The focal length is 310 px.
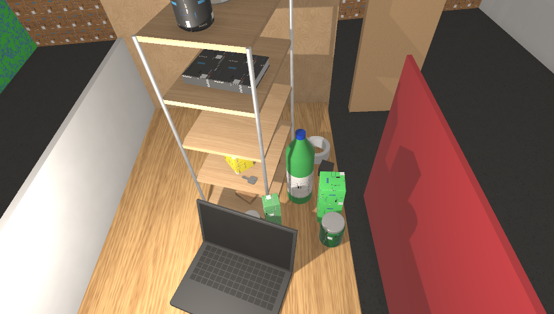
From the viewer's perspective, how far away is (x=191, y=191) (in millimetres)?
1127

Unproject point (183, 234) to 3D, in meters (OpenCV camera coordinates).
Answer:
(-0.309, 0.257, 1.017)

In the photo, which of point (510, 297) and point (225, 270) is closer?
point (510, 297)

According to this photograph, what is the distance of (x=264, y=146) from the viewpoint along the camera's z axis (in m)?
0.814

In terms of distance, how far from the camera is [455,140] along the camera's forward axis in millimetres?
943

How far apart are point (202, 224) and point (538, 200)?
2.179 meters

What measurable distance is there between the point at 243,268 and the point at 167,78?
861 millimetres

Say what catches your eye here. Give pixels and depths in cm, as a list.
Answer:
- laptop [237,264]: 93.0 cm
- box [330,193]: 88.4 cm
- block [246,196]: 106.2 cm
- cube [325,167]: 111.3 cm

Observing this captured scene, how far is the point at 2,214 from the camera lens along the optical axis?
209.9 centimetres

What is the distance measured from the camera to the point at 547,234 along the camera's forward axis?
5.986 ft

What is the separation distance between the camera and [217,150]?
81.2cm

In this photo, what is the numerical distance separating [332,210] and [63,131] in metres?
0.808

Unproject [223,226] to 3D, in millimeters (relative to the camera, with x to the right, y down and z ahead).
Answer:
(-156, 202, 897)

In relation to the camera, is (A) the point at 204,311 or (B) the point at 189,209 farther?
(B) the point at 189,209

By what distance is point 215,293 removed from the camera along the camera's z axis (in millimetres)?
880

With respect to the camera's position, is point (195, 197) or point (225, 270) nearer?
point (225, 270)

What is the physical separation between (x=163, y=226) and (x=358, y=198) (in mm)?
1369

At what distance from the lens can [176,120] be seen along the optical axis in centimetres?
138.0
